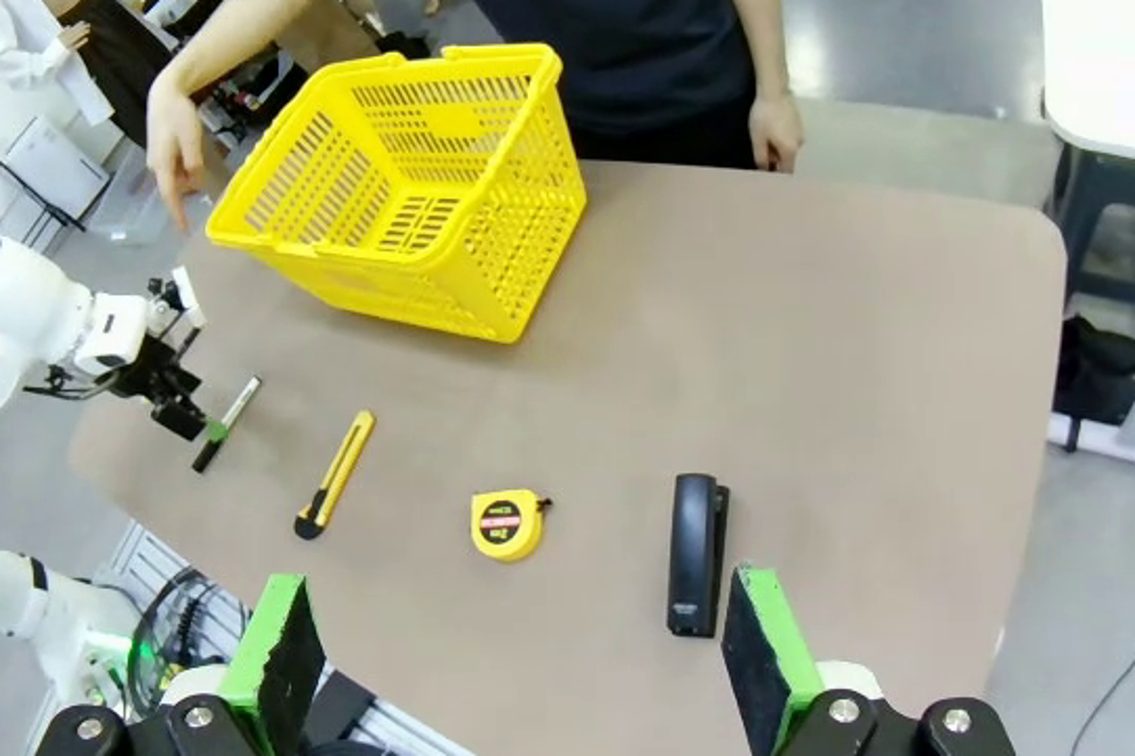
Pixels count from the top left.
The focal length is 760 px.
Query: Which way do you tap the tape measure near (505, 516), right or left in this view, to open the gap between it and the black stapler near (702, 499)?
[A] right [B] left
Result: B
Query: If one person said the black stapler near (702, 499) is left of the tape measure near (505, 516) and another said the tape measure near (505, 516) is left of the black stapler near (702, 499), which claim would be wrong, the second claim or the first claim?
[A] the second claim [B] the first claim
Result: B
